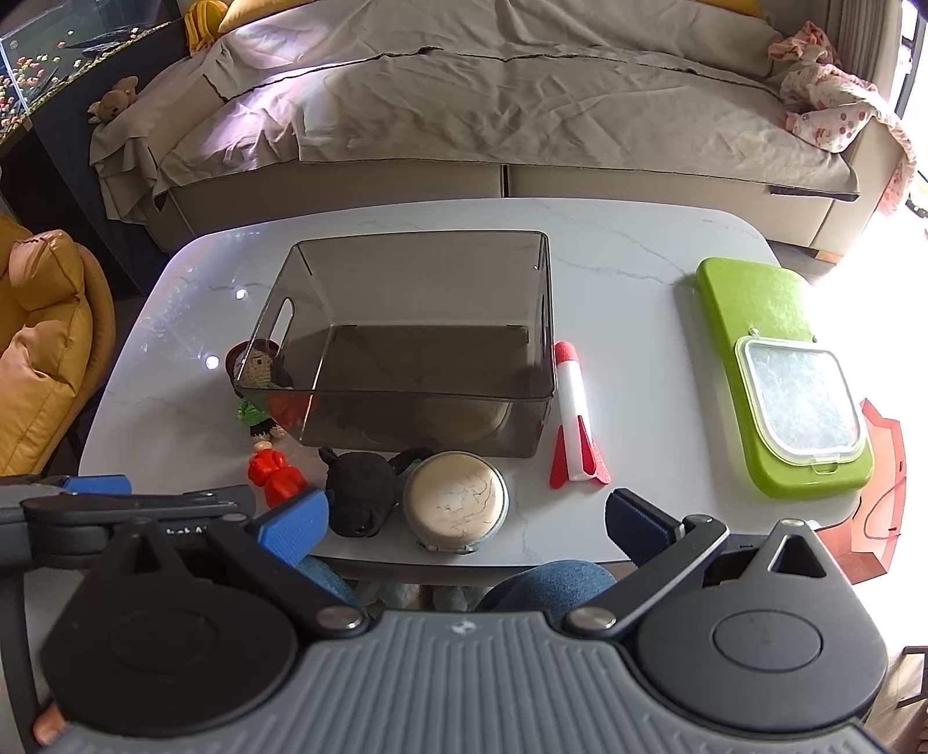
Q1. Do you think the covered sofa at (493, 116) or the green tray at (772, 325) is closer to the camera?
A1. Should be the green tray.

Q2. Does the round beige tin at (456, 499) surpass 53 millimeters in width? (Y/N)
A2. Y

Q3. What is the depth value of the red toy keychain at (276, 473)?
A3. Roughly 41.8 centimeters.

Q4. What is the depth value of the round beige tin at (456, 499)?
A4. It's roughly 39.9 centimeters from the lens.

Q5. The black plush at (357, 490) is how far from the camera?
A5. Around 39.2 centimeters.

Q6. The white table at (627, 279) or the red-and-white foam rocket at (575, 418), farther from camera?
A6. The white table is the more distant one.

